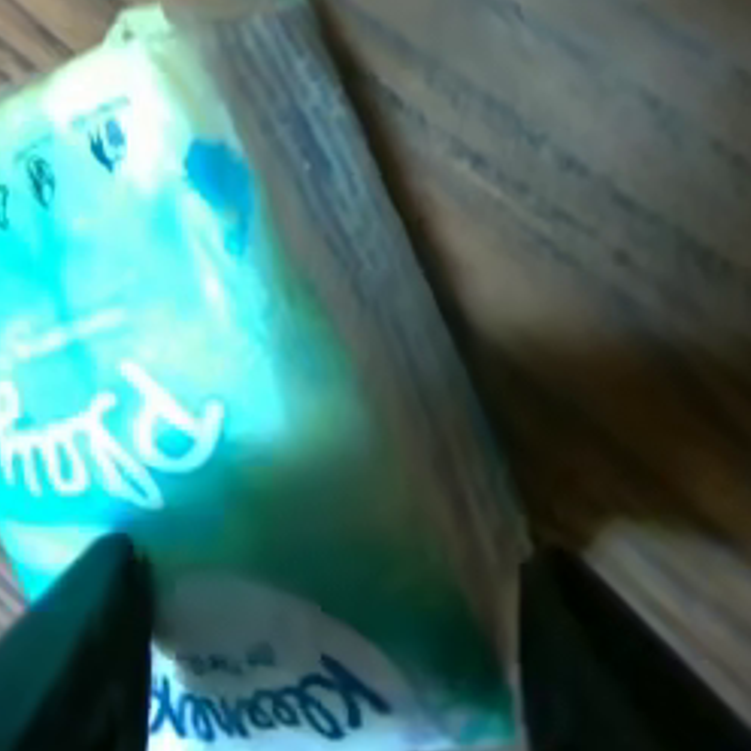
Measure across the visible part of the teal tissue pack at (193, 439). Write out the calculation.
Physical size: about 4.9 cm
Opposite edges: (2, 539), (440, 312)
Size in pixels = sqrt((440 - 2)^2 + (539 - 312)^2) = 493 px
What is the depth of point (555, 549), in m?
0.089
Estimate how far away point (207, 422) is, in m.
0.085
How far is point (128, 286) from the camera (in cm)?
8.4
